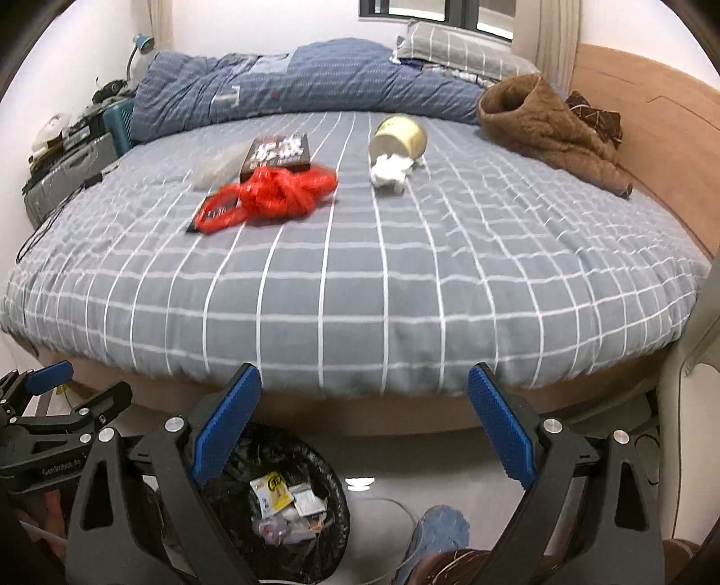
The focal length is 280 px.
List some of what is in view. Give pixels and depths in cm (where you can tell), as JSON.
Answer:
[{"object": "dark box", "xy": [281, 153], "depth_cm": 32.6}, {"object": "brown garment", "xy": [545, 122], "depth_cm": 48.8}, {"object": "clear crumpled bag", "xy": [216, 164]}, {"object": "red plastic bag", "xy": [270, 196], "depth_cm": 26.0}, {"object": "black-lined trash bin", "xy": [288, 504], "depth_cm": 44.1}, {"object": "folded blue duvet", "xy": [288, 81], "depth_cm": 72.6}]

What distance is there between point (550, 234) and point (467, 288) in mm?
182

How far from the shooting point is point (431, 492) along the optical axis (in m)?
0.502

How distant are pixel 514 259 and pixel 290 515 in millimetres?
611

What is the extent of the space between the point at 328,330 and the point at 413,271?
8.6 cm

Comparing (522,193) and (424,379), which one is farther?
(522,193)

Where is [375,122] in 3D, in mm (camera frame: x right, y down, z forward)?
(28, -517, 725)

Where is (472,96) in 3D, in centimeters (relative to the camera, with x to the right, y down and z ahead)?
(38.0, -70.9, 76.2)

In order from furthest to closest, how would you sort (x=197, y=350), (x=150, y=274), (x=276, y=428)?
(x=276, y=428) > (x=150, y=274) > (x=197, y=350)

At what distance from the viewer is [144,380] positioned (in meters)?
0.263

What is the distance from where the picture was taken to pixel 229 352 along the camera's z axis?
199 mm

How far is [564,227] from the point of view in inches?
11.93

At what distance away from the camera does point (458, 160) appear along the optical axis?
462 millimetres

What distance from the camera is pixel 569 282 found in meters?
0.232

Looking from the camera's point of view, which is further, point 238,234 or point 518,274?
point 238,234

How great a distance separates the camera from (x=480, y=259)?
252mm

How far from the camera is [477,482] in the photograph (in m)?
0.510

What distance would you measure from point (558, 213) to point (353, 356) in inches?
14.36
